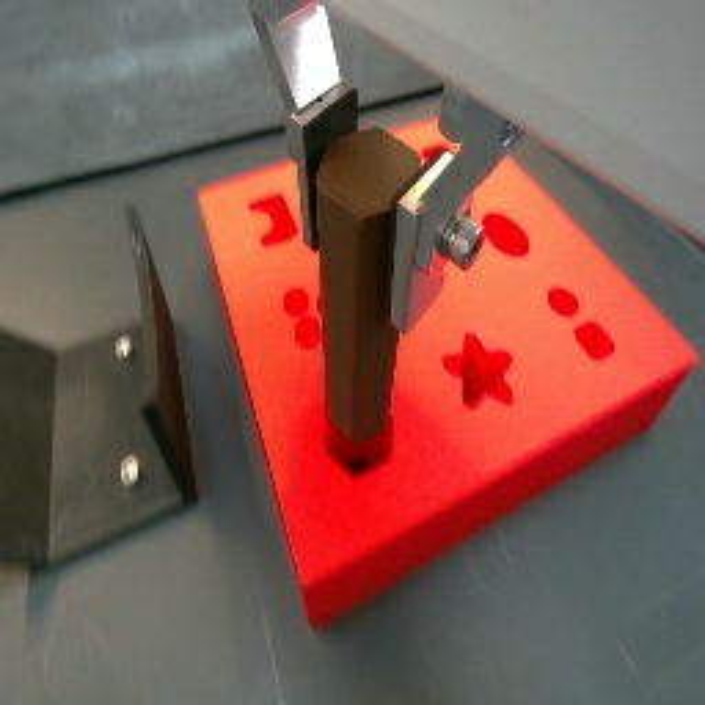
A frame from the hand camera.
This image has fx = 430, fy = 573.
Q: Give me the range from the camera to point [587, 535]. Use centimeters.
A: Approximately 23.2cm
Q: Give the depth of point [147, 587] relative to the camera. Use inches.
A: Approximately 8.7in
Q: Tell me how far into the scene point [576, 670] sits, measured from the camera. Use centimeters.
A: Approximately 20.0cm
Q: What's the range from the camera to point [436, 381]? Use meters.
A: Approximately 0.223m
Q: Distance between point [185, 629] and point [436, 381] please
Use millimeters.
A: Approximately 156mm
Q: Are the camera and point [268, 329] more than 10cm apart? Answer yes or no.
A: Yes
